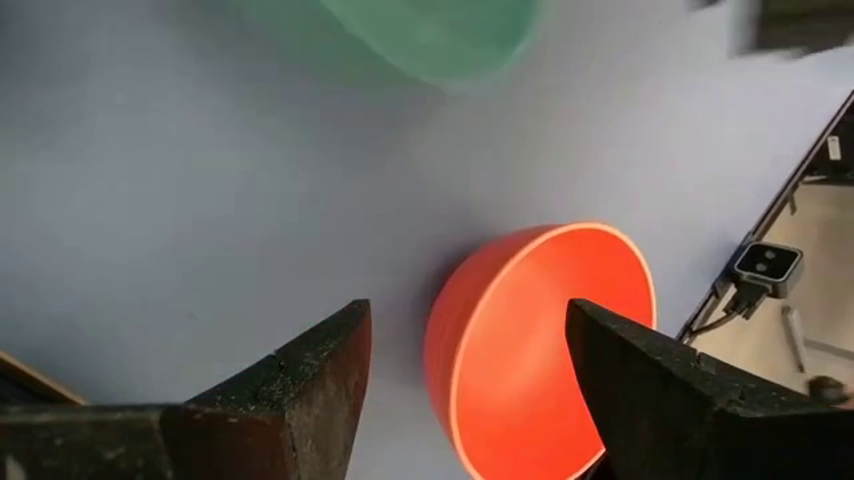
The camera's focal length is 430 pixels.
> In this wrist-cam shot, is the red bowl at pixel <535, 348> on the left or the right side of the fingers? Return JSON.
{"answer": "right"}
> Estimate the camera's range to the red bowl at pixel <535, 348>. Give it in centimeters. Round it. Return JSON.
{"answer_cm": 31}
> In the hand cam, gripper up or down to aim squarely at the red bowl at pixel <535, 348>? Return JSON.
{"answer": "down"}
